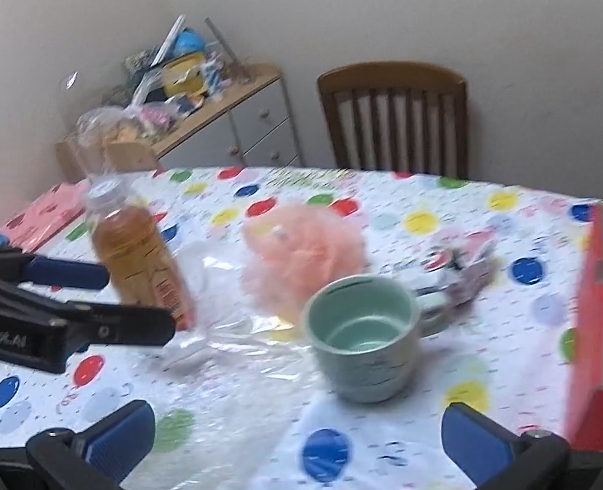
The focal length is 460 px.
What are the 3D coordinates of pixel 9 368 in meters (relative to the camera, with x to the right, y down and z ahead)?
(-0.384, 0.151, 0.494)

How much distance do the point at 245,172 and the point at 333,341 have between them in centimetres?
48.4

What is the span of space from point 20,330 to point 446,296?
0.299m

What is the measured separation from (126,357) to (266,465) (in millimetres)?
222

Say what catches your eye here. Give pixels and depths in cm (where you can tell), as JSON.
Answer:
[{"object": "amber bottle", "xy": [139, 256], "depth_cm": 39.3}, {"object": "green mug", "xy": [363, 339]}, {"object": "pink mesh bath pouf", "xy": [304, 256]}, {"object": "side cabinet", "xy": [200, 127], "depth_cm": 106.3}]

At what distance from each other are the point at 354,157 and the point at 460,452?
1.355 m

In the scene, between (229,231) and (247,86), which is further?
(247,86)

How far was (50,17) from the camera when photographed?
0.973 m

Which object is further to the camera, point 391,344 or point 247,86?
point 247,86

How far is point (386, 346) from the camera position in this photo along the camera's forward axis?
1.006 feet

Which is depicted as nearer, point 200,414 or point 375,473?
point 375,473

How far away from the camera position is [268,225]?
454 mm

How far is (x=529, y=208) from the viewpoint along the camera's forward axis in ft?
1.749

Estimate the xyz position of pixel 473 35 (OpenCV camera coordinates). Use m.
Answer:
(0.449, -0.567, 1.067)

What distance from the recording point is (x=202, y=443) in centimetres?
35.3

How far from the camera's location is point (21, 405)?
0.431m

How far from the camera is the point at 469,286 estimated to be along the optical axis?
0.419 metres

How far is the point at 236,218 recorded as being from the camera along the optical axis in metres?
0.666
